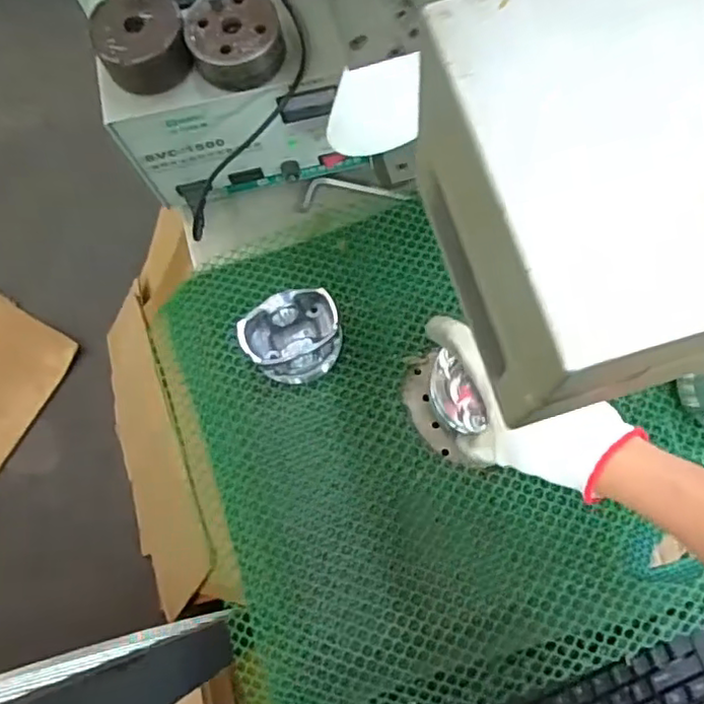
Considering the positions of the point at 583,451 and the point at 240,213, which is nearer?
the point at 583,451

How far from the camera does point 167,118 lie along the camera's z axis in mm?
510

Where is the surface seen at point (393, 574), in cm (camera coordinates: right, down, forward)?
(3.3, 18.1, 50.9)

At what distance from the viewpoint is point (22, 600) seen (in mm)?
1320

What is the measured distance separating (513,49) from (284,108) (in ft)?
1.252

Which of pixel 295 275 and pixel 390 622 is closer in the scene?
pixel 390 622

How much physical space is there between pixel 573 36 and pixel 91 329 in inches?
55.99

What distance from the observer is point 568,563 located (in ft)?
1.640

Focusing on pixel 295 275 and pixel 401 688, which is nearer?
pixel 401 688

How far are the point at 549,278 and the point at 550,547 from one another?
1.334ft

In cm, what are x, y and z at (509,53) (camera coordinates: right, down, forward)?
(4.4, -8.3, 17.4)

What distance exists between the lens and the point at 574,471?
0.419 metres

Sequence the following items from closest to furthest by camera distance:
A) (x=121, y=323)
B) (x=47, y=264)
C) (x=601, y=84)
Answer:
(x=601, y=84), (x=121, y=323), (x=47, y=264)

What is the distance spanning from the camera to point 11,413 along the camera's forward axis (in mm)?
1377

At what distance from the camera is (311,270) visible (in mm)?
601

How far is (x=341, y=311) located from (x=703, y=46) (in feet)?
1.387

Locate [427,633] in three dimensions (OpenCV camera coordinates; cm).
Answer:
(5.9, 22.1, 49.1)

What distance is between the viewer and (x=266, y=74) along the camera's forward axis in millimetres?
492

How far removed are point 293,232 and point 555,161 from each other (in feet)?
1.566

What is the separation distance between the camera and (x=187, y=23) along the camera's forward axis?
0.475 metres

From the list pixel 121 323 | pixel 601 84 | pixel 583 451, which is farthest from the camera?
pixel 121 323

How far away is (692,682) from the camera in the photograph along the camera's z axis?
0.546m

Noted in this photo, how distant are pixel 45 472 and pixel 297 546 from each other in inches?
41.14
